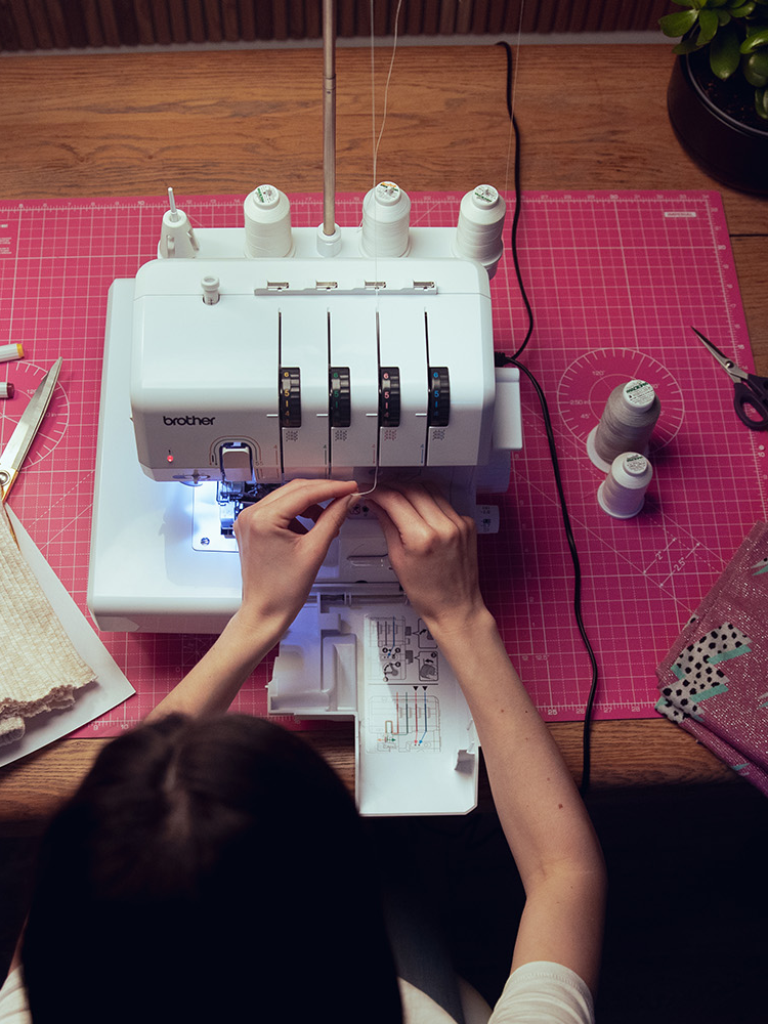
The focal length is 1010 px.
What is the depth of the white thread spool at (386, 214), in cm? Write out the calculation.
Edge pixels: (387, 181), (384, 257)
Physical size: about 9.2 cm
Size in the image = sqrt((387 - 384)^2 + (257 - 181)^2) = 76 px
Distance = focal length * physical size / size in the image = 1010 * 9.2 / 76 = 122.3 cm
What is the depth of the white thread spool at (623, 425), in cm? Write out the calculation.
Edge pixels: (647, 382), (602, 470)
Physical size: about 13.9 cm
Size in the image = sqrt((647 - 602)^2 + (470 - 382)^2) = 99 px
Distance = focal length * physical size / size in the image = 1010 * 13.9 / 99 = 141.8 cm
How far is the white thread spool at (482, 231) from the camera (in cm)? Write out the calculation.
Edge pixels: (482, 184), (489, 278)
Physical size: about 11.6 cm
Size in the image = sqrt((489 - 482)^2 + (278 - 184)^2) = 94 px
Distance = focal length * physical size / size in the image = 1010 * 11.6 / 94 = 124.6 cm
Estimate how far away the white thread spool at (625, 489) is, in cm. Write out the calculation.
Edge pixels: (641, 454), (611, 515)
Physical size: about 9.7 cm
Size in the image = sqrt((641 - 611)^2 + (515 - 454)^2) = 68 px
Distance = focal length * physical size / size in the image = 1010 * 9.7 / 68 = 144.1 cm
